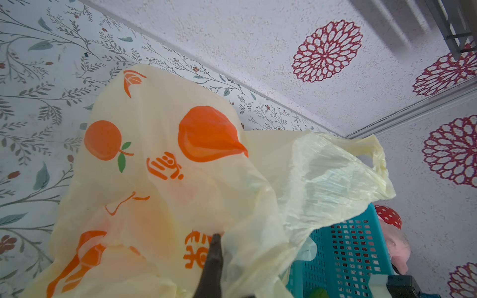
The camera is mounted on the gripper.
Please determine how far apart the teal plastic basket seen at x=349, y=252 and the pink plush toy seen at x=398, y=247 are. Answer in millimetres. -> 156 millimeters
